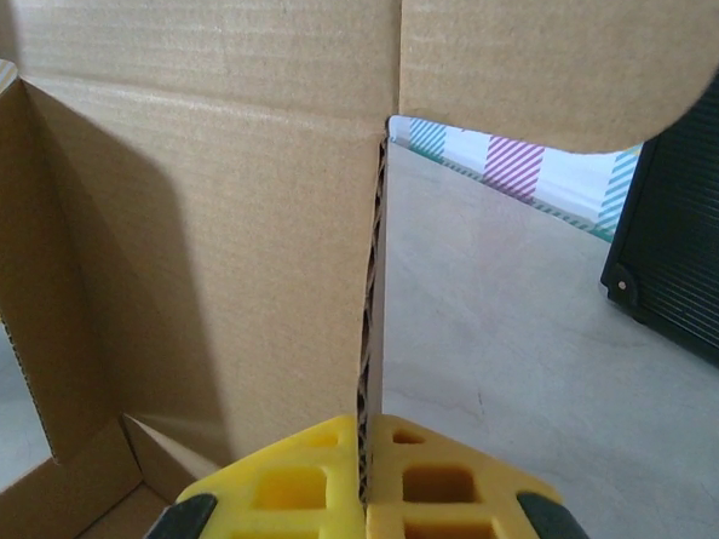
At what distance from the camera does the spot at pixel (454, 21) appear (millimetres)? 60 millimetres
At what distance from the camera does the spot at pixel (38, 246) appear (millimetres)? 158 millimetres
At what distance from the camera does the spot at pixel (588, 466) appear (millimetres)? 259 millimetres
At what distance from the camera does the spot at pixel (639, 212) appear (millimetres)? 329 millimetres
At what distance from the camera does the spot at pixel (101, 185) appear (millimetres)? 139 millimetres
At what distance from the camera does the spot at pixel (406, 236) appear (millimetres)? 486 millimetres
